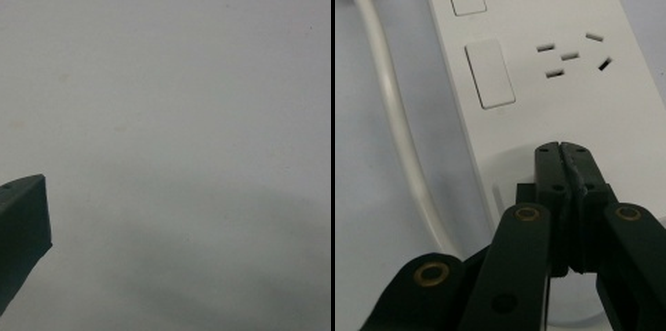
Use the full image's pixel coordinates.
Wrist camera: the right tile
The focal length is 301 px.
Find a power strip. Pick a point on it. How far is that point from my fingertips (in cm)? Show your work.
Where the fingertips would meet: at (564, 185), depth ≈ 11.4 cm
Power strip: at (592, 112), depth ≈ 12.3 cm
Ahead = object depth - fingertip depth = 12.3 - 11.4 = 0.9 cm
Right of the fingertips ≈ 1.2 cm
Down from the fingertips ≈ -2.9 cm
Total distance = √(ahead² + right² + down²) = √(0.9² + 1.2² + (-2.9)²) = 3.3 cm
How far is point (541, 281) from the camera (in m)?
0.054
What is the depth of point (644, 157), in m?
0.121
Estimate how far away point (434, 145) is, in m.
0.137
